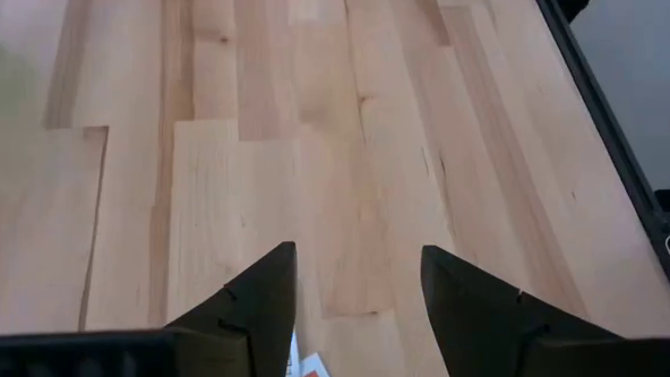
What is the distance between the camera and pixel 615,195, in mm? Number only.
264
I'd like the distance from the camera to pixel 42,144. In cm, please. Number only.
23.7
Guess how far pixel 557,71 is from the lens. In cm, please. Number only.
30.9
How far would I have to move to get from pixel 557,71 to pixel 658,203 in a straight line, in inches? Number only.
5.0
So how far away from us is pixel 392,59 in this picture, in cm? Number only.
29.7
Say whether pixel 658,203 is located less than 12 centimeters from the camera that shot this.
no
